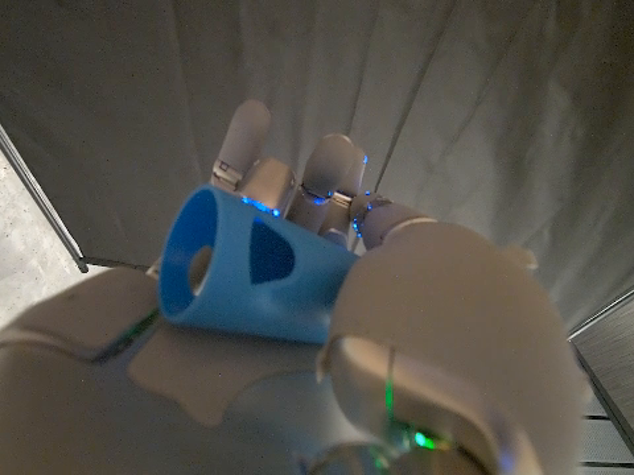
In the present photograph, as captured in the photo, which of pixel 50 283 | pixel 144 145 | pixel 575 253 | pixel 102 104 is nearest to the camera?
pixel 102 104

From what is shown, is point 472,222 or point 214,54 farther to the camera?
point 472,222

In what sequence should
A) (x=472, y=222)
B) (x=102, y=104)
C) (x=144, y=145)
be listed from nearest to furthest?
(x=102, y=104), (x=144, y=145), (x=472, y=222)

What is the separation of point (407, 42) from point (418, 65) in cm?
3.6

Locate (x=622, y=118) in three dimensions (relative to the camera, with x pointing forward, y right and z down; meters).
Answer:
(0.541, 0.500, -0.181)

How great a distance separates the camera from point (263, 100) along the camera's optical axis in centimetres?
50.3

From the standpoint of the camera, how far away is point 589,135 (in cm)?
55.9

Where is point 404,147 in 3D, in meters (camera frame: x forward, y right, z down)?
(0.567, 0.159, -0.154)

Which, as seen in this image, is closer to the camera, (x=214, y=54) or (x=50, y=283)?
(x=214, y=54)

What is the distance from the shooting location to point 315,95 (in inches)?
19.68

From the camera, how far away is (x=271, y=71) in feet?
1.550

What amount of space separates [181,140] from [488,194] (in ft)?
2.047

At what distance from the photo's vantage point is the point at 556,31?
45.3 cm

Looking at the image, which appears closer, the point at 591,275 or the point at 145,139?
the point at 145,139

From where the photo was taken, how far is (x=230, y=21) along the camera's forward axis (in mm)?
426

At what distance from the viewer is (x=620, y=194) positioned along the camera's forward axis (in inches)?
25.38

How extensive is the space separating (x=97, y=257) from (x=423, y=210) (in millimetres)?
894

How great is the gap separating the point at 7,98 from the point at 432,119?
0.760m

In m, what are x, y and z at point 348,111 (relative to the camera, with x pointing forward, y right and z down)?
(0.520, 0.050, -0.200)

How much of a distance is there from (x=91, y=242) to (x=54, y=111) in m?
0.362

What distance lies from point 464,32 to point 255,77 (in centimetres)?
31.1

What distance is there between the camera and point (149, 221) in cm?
69.9

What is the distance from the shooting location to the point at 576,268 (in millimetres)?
798
